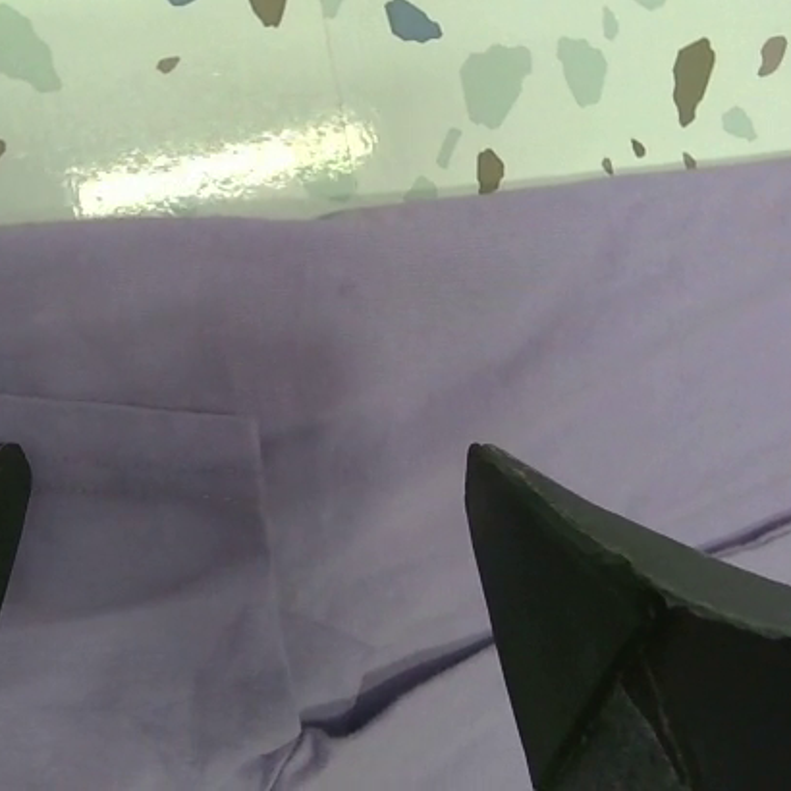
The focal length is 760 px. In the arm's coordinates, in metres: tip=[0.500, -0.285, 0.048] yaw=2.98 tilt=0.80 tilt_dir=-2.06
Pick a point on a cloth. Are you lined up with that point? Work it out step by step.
Cloth: pixel (244, 404)
Where the gripper would land, going straight down: (206, 425)
Gap right in the image ≈ 0.009 m
Gap up in the image ≈ 0.005 m
Image right, in the arm's axes = (cos(yaw), sin(yaw)) = (cos(2.98), sin(2.98)) = (-0.987, 0.161)
Image up, in the arm's axes = (-sin(yaw), cos(yaw)) = (-0.161, -0.987)
Move = gap right × image right + gap up × image up = 0.009 × (-0.987, 0.161) + 0.005 × (-0.161, -0.987) = (-0.010, -0.003) m
New position = tip + move = (0.500, -0.285) + (-0.010, -0.003) = (0.490, -0.288) m
Length of the move = √((-0.010)² + (-0.003)²) = 0.010 m
Lined up (within 0.02 m)? 0.010 < 0.02, so yes
